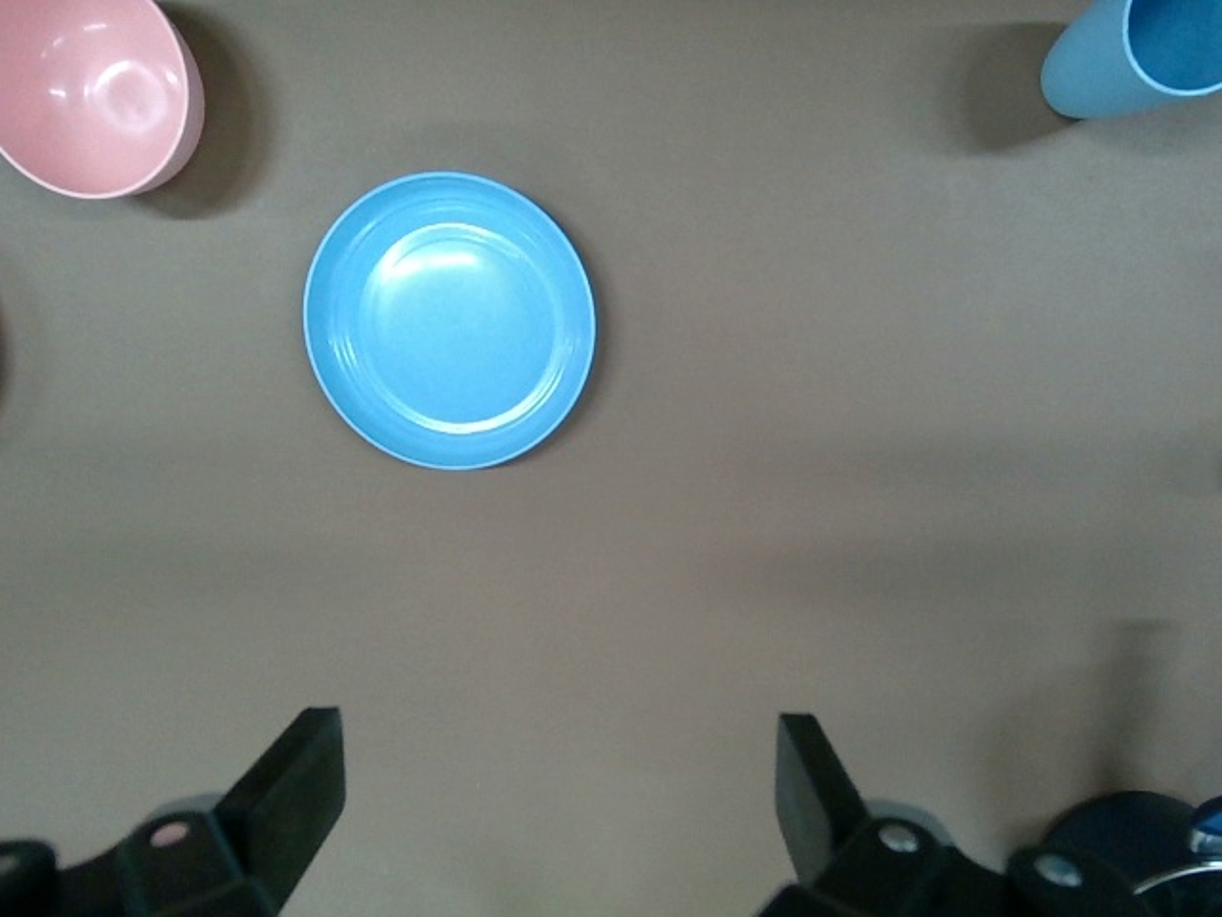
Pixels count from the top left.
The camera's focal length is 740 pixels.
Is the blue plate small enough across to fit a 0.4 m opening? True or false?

true

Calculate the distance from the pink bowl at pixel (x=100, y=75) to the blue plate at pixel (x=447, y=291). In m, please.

roughly 0.26 m

